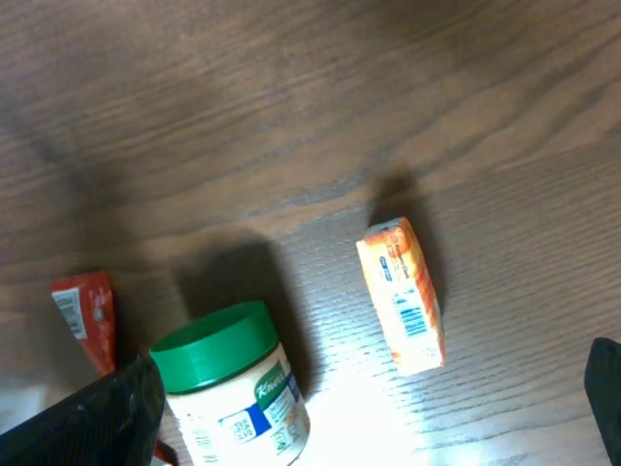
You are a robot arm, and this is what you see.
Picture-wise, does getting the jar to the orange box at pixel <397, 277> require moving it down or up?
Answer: Up.
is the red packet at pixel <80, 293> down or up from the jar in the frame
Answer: Up.
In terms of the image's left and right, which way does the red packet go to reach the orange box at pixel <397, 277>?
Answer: Right.
